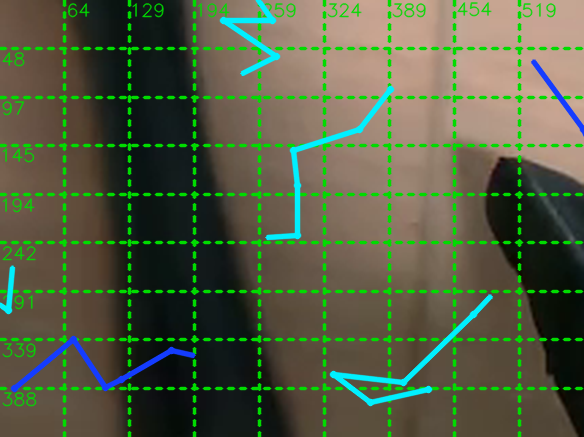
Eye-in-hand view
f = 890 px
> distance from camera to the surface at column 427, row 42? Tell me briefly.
Maybe 166 millimetres.
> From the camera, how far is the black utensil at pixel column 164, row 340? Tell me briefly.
Depth: 131 millimetres.
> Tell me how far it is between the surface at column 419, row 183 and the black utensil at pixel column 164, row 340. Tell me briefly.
I'd say 53 millimetres.
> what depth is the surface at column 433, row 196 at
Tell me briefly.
About 157 millimetres from the camera.
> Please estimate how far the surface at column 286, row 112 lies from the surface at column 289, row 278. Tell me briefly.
Around 29 millimetres, point to point.
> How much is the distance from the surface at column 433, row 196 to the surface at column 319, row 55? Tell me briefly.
roughly 31 millimetres
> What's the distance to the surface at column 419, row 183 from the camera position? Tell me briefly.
Looks like 158 millimetres.
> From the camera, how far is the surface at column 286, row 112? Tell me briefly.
156 millimetres from the camera.
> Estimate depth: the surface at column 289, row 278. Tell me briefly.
Maybe 149 millimetres.
